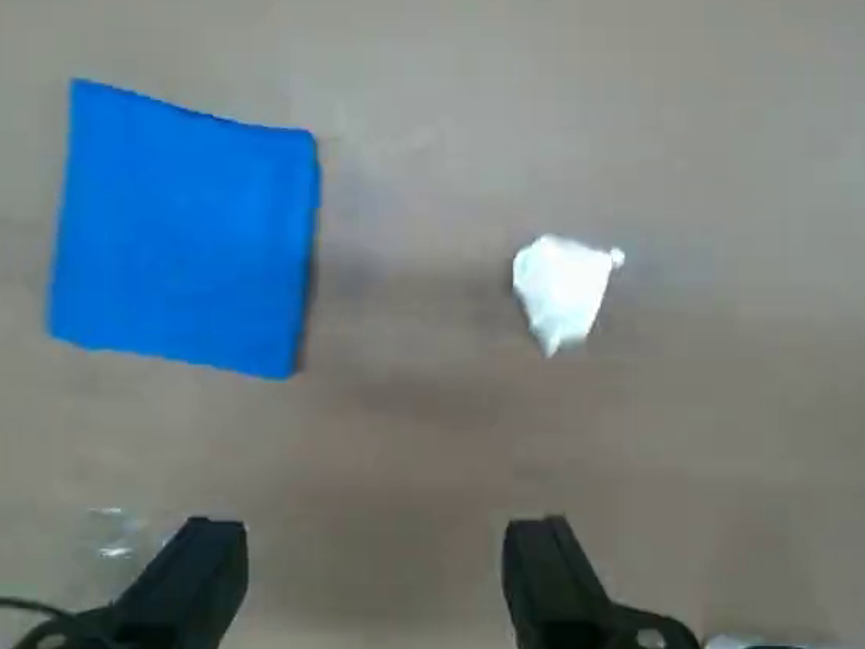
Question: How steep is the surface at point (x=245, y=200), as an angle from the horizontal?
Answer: 4 degrees.

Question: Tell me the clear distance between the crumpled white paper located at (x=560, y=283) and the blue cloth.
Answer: 14.9 centimetres.

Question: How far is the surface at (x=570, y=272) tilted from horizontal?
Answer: 16 degrees.

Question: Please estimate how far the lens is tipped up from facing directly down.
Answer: 11 degrees.

